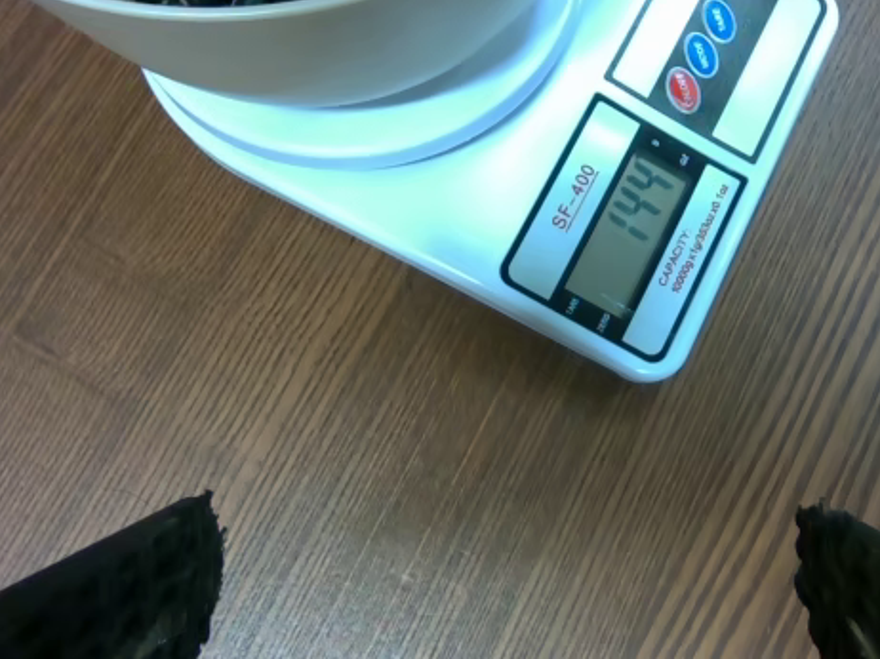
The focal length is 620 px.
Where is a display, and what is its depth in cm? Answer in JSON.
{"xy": [618, 256], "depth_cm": 18.6}
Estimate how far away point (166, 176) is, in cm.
20.7
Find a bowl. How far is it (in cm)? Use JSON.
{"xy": [334, 50], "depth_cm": 11.9}
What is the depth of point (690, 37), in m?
0.199
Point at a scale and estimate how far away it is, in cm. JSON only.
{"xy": [553, 176], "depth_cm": 18.7}
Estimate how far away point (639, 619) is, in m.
0.186
